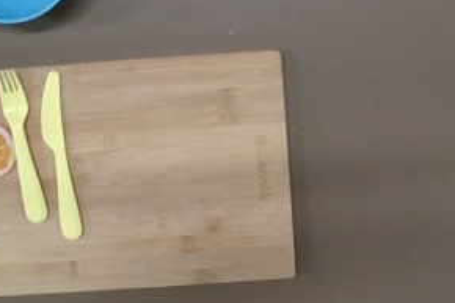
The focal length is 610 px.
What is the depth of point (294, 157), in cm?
62.9
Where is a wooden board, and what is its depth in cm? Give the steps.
Location: (176, 140)
Endpoints: (124, 62), (138, 286)
Span in the image = √((138 - 124)² + (286 - 62)²) = 224 px
Physical span ≈ 23.4 cm
Distance from the camera = focal length · physical span / span in the image = 610 · 23.4 / 224 = 63.7 cm
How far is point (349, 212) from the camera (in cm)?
63.8
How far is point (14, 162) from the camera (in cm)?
61.4
